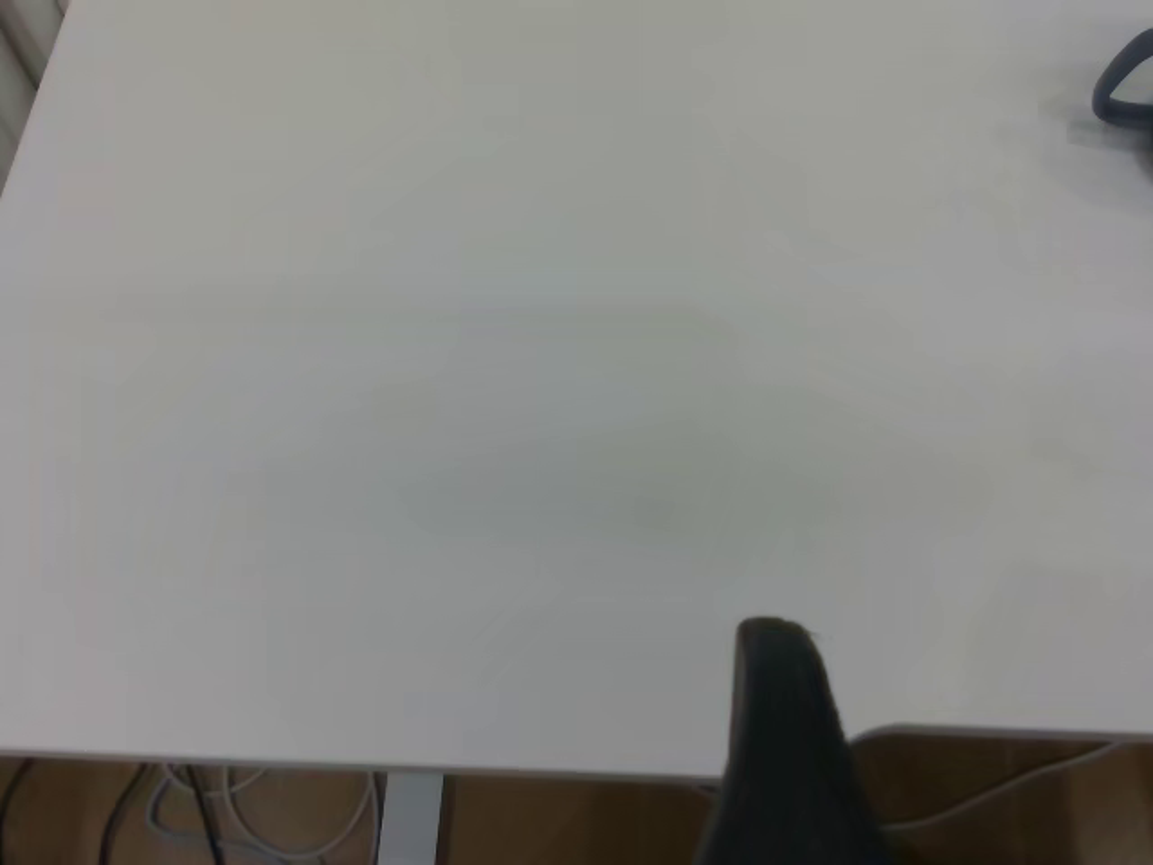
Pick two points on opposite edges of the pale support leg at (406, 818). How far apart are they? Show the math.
Real span: about 6.0 cm
Opposite edges: (385, 816), (439, 822)
Span in pixels = sqrt((439 - 385)^2 + (822 - 816)^2) = 54 px
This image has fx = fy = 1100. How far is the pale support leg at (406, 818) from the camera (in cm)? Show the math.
Distance from the camera = focal length * real span / span in pixels = 1100 * 6.0 / 54 = 122.2 cm
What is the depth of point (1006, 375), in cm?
52.3
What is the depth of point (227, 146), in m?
0.591
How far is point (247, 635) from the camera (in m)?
0.474
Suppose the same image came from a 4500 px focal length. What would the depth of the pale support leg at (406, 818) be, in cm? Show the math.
Distance from the camera = focal length * real span / span in pixels = 4500 * 6.0 / 54 = 500.0 cm
